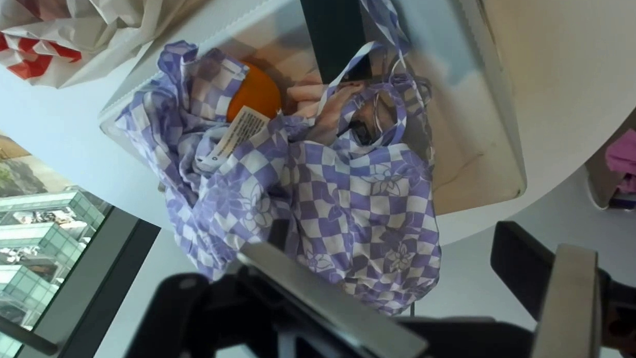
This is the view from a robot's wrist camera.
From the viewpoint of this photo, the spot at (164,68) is 27 cm away.
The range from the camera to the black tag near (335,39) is 26 cm.
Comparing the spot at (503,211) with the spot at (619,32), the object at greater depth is the spot at (503,211).
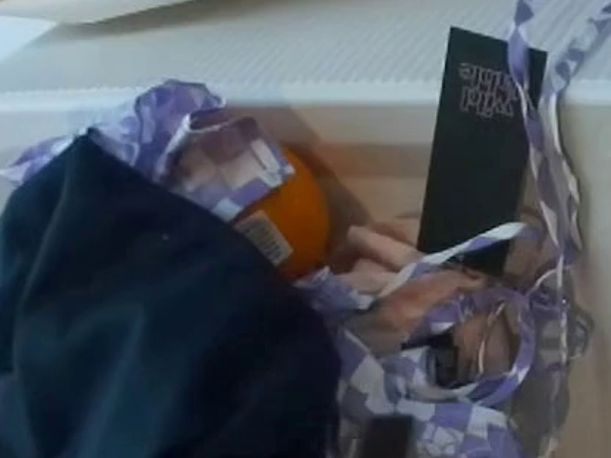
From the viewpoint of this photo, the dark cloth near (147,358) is 37 cm away.
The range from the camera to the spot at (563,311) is 43 cm.
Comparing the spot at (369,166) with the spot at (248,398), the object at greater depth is the spot at (369,166).
